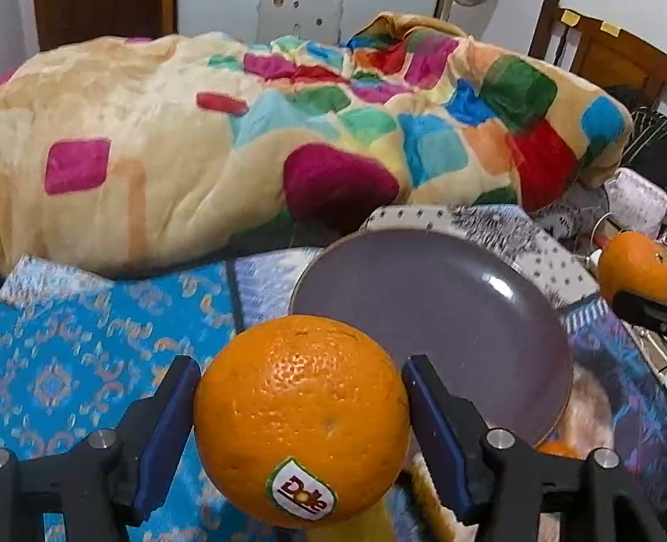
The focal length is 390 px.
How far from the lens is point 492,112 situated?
655 millimetres

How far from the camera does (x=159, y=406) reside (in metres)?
0.081

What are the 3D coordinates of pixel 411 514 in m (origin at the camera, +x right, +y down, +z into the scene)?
(0.042, 0.126, 0.169)

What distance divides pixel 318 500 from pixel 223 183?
1.253 feet

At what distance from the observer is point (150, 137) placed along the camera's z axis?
1.400 ft

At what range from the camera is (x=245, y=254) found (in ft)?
1.463

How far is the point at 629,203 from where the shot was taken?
0.752 m

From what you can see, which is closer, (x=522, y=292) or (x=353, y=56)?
(x=522, y=292)

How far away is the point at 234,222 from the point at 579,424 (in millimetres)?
377

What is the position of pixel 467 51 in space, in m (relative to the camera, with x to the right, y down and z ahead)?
(0.296, -0.465, 0.695)

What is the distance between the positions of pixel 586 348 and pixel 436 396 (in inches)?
10.08

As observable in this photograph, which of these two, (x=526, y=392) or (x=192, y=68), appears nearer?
(x=526, y=392)

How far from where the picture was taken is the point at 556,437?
203 mm

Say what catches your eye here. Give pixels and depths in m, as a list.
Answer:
- patterned bedspread (76, 349): 0.207 m
- stickered orange (302, 418): 0.086 m

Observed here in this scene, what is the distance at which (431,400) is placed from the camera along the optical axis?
8.8 centimetres

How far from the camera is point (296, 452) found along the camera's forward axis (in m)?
0.083

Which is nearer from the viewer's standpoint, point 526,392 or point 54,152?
point 526,392

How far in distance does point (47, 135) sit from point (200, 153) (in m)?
0.231
